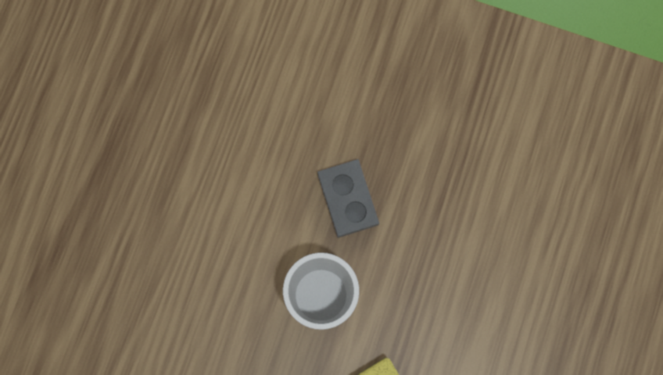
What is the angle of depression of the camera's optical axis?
Around 80°.
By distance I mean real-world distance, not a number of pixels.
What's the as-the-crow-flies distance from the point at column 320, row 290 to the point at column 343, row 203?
Around 3.6 inches.
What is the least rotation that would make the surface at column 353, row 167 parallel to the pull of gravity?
Around 90°.
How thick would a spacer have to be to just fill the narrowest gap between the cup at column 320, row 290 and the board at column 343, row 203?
Around 1.2 inches.
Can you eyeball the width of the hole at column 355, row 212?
Around 0.9 inches.
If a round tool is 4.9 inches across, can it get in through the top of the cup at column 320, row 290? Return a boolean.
False
